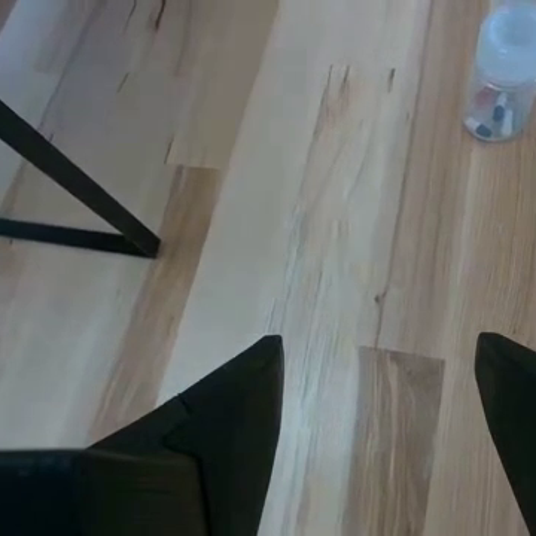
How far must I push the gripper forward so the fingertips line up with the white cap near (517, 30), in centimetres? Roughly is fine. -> 14
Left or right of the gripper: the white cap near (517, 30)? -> right
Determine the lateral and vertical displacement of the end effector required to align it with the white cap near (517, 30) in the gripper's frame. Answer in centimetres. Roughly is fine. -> right: 7, up: 8
